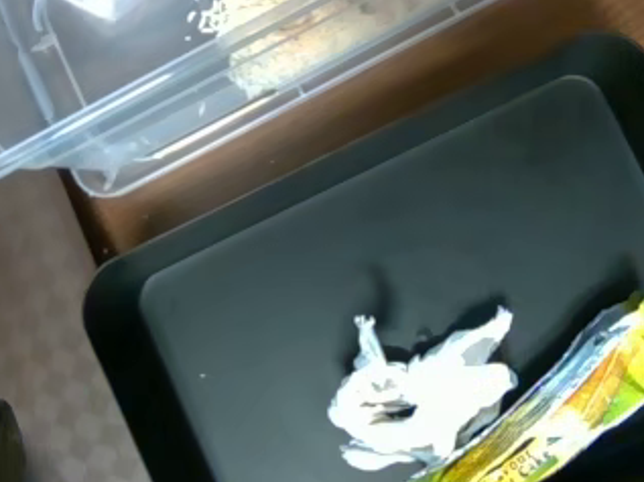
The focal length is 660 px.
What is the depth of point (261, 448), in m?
0.322
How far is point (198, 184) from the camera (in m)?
0.333
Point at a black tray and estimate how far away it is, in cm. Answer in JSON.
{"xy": [265, 306], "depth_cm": 32.4}
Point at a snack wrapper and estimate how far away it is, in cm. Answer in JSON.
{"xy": [557, 417], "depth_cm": 28.7}
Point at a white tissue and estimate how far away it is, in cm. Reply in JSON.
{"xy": [415, 391], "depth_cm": 30.0}
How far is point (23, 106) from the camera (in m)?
0.311
